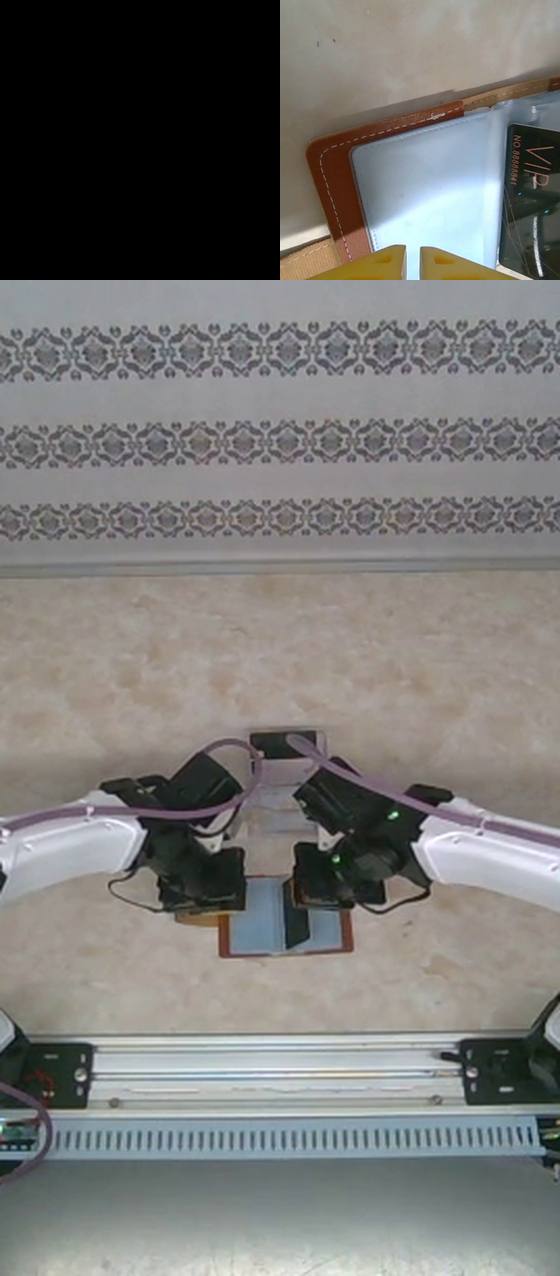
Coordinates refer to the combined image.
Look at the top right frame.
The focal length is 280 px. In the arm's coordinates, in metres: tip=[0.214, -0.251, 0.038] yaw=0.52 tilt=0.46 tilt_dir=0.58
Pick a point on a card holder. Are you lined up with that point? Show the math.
Card holder: at (423, 177)
Where the gripper would land: (392, 228)
Offset right in the image ≈ 0.013 m
Offset up in the image ≈ 0.020 m
Image right, in the arm's axes = (cos(yaw), sin(yaw)) = (cos(0.52), sin(0.52)) = (0.868, 0.497)
Image up, in the arm's axes = (-sin(yaw), cos(yaw)) = (-0.497, 0.868)
Move = offset right * image right + offset up * image up = 0.013 * (0.868, 0.497) + 0.020 * (-0.497, 0.868) = (0.001, 0.024) m
Target = tip + move = (0.214, -0.251) + (0.001, 0.024) = (0.215, -0.227) m
Distance to move = sqrt(0.001^2 + 0.024^2) = 0.024 m
Lined up (within 0.02 m)? 0.024 >= 0.02, so no
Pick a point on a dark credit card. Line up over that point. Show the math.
Dark credit card: at (558, 206)
Where the gripper would land: (392, 228)
Offset right in the image ≈ 0.063 m
Offset up in the image ≈ 0.007 m
Image right, in the arm's axes = (cos(yaw), sin(yaw)) = (cos(0.52), sin(0.52)) = (0.868, 0.497)
Image up, in the arm's axes = (-sin(yaw), cos(yaw)) = (-0.497, 0.868)
Move = offset right * image right + offset up * image up = 0.063 * (0.868, 0.497) + 0.007 * (-0.497, 0.868) = (0.051, 0.037) m
Target = tip + move = (0.214, -0.251) + (0.051, 0.037) = (0.265, -0.214) m
Distance to move = sqrt(0.051^2 + 0.037^2) = 0.063 m
Already lined up (within 0.02 m)? 0.063 >= 0.02, so no
